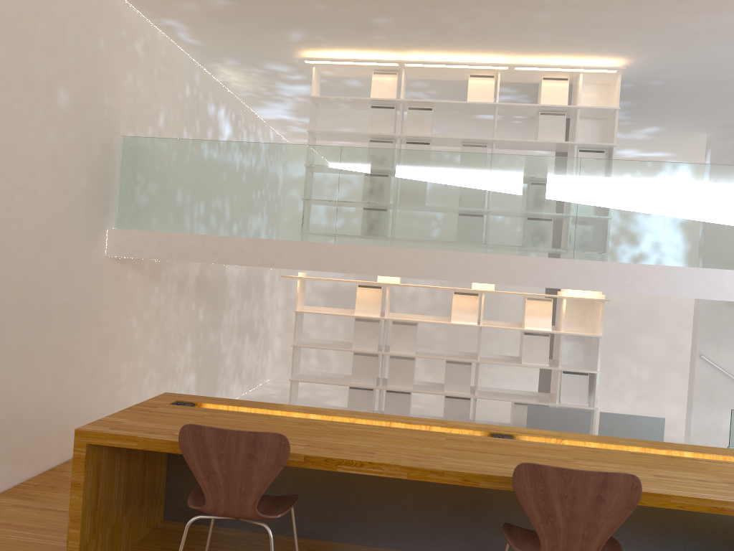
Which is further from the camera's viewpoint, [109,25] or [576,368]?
[576,368]

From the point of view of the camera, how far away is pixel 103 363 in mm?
5187

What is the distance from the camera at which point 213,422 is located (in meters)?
2.57

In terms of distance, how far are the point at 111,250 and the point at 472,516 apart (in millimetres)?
3603

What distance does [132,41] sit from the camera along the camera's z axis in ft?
17.3

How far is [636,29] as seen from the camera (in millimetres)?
4973

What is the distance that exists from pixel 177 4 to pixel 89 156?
145cm

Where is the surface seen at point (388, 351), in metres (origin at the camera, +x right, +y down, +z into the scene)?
(0.21, 0.73, 6.09)

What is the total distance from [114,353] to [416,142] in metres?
3.33

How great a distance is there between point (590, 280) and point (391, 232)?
1518mm

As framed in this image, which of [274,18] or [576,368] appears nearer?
[274,18]

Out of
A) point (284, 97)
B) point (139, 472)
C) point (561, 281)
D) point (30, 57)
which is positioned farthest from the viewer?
point (284, 97)

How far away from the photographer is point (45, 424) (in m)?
4.47

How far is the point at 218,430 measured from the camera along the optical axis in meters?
2.13

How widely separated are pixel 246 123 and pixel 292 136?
1.76m

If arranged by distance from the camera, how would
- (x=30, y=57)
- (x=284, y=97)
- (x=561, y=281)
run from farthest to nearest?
(x=284, y=97), (x=561, y=281), (x=30, y=57)

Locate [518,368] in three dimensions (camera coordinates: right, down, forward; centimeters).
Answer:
(237, 145, 992)

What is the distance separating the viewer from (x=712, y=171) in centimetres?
464

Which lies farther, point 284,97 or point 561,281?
point 284,97

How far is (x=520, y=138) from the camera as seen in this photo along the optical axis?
8.94m

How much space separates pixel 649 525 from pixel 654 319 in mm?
7611

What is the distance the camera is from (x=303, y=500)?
296 centimetres

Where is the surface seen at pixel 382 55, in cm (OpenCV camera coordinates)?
(14, -207, 598)
